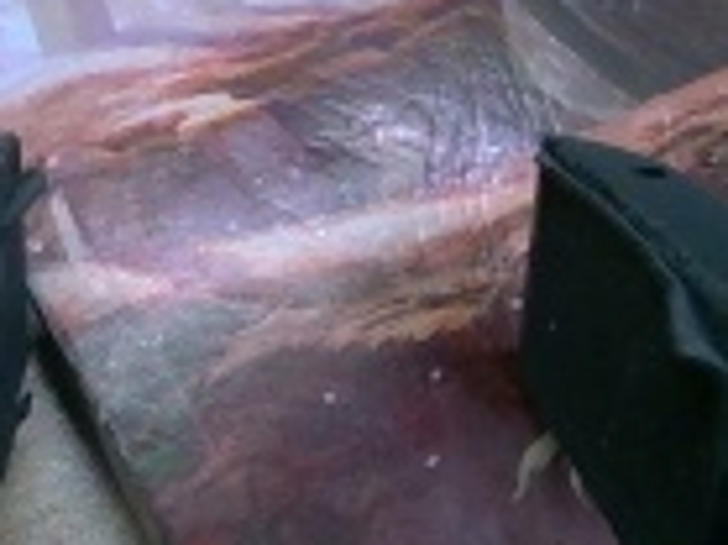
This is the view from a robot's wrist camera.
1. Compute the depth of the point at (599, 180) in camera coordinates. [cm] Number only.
9.1
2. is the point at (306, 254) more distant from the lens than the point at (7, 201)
Yes.
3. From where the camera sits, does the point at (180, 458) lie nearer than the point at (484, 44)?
Yes.
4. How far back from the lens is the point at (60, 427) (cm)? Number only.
10.4
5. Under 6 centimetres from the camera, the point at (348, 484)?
No.
